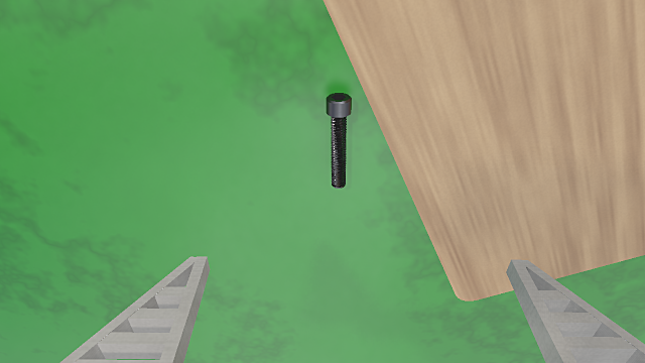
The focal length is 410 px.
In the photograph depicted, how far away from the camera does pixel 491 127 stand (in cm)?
15.6

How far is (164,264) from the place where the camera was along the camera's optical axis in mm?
206

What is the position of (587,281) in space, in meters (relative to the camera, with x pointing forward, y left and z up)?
(0.207, -0.134, -0.051)

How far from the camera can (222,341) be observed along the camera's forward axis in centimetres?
24.3

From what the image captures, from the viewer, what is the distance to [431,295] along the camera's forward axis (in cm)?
21.6

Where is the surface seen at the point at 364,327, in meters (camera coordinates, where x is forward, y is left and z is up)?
(0.232, -0.024, -0.082)

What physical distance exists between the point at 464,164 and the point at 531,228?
0.164 ft

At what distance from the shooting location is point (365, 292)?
21.5 centimetres

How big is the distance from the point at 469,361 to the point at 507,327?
3.7cm

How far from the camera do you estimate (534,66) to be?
5.60 inches

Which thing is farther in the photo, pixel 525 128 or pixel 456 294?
pixel 456 294

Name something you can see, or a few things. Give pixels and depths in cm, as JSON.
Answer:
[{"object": "bolt", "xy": [338, 130], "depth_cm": 15.2}]

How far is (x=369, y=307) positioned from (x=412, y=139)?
10.5 centimetres

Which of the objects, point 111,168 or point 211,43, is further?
point 111,168

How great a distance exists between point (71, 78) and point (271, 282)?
0.128 metres

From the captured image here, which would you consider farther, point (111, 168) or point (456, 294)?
point (456, 294)

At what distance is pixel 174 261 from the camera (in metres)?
0.204

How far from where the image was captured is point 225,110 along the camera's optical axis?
0.513 feet
